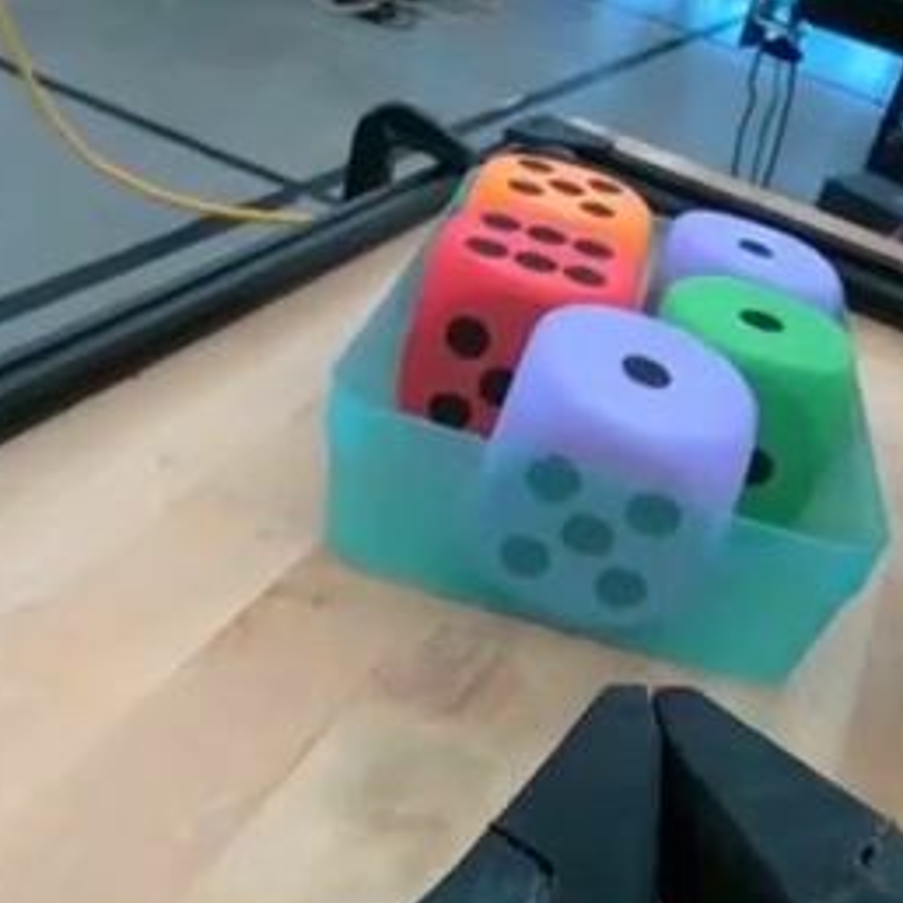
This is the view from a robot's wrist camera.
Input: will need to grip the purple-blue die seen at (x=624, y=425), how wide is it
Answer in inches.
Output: Looks like 2.9 inches.
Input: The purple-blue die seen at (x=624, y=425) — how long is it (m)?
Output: Maybe 0.106 metres.
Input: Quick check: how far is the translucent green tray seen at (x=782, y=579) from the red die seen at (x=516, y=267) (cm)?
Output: About 15.0 centimetres, straight-line.
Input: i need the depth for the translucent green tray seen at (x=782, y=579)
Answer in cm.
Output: About 35.0 centimetres.
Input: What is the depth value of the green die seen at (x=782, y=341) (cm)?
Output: 41.8 centimetres, roughly.
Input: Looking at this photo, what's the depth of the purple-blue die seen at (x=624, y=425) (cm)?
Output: It's about 33.5 centimetres away.
